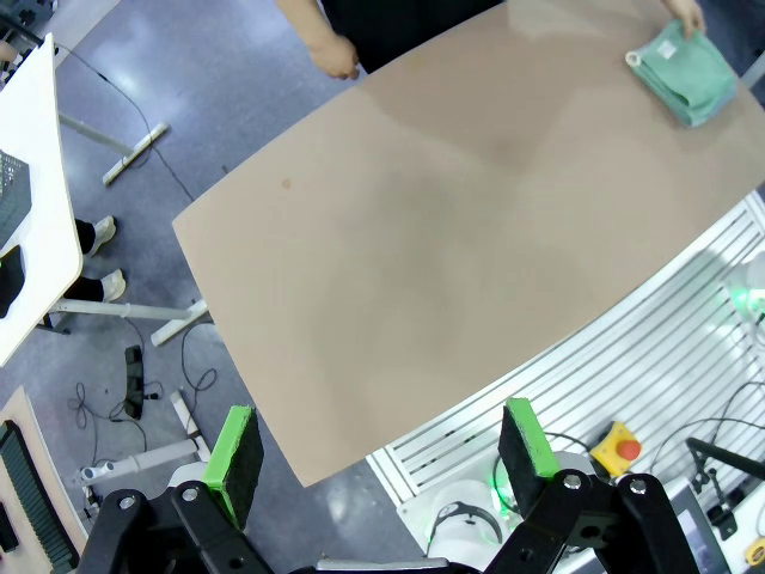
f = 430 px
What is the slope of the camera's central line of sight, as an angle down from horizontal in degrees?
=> about 76 degrees
